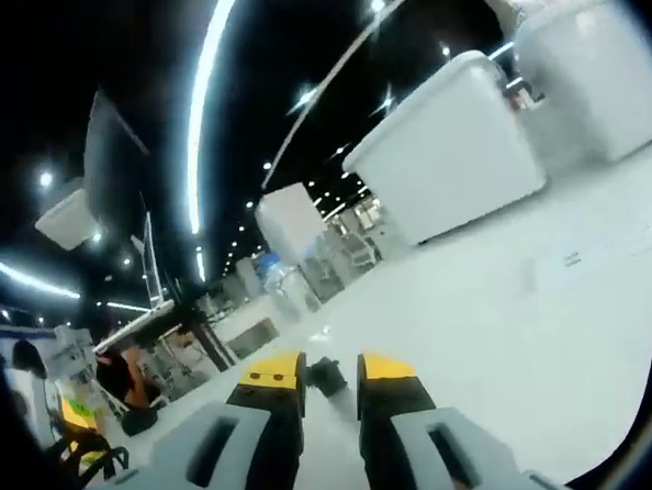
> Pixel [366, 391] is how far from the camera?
roughly 2.9 in
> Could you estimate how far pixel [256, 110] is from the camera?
roughly 101.6 in
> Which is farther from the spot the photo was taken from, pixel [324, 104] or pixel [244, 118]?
pixel [324, 104]
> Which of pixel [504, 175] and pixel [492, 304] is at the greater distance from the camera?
pixel [504, 175]
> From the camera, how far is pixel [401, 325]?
roughly 8.6 in
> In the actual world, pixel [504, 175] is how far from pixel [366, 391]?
roughly 16.3 in
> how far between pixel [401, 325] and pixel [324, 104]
roughly 146.1 in
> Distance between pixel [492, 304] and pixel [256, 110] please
roughly 126.2 in
